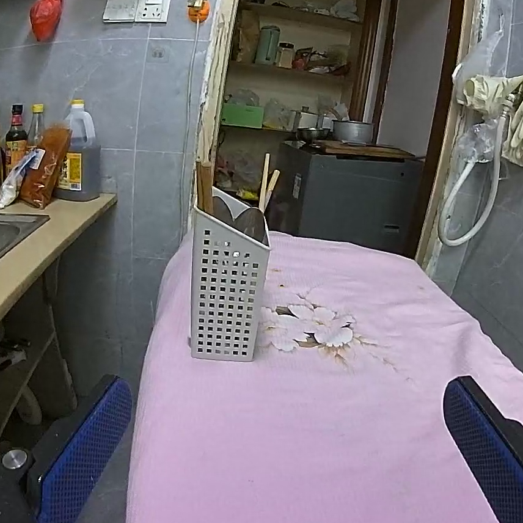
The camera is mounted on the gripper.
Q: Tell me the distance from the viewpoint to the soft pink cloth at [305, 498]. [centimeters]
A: Depth: 25.6 centimeters.
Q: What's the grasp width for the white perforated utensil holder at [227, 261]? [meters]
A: Probably around 0.071 meters.
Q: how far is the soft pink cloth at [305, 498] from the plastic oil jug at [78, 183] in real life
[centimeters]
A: They're about 84.6 centimeters apart.
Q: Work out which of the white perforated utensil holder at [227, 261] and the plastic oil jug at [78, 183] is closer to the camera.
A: The white perforated utensil holder, I think.
